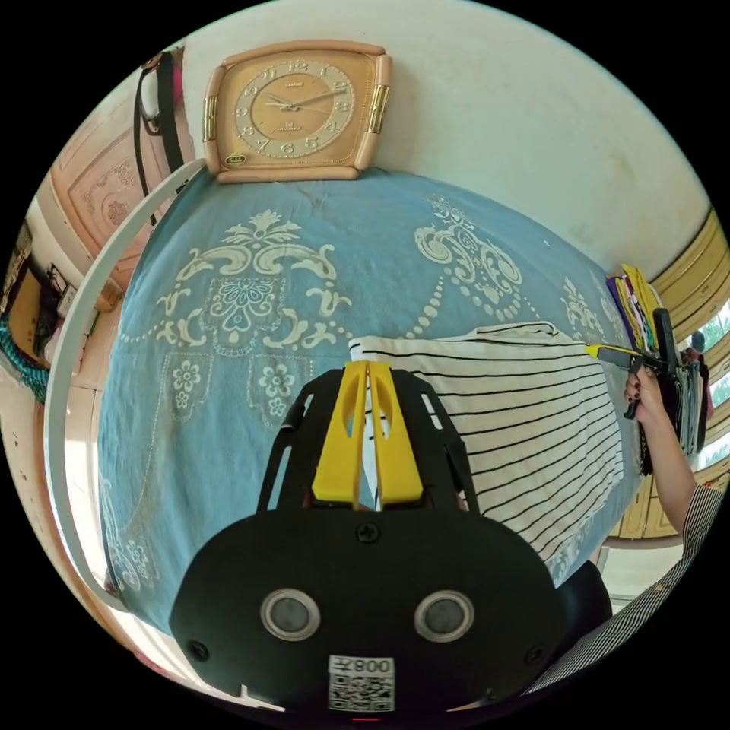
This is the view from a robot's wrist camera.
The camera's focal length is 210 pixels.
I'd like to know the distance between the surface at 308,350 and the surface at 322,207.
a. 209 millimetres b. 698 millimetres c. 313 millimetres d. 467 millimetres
c. 313 millimetres

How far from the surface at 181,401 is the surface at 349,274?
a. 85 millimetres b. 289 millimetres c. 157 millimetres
b. 289 millimetres

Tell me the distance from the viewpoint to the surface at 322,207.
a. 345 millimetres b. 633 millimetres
a. 345 millimetres

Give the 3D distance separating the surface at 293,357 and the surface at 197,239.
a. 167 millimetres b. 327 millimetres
b. 327 millimetres

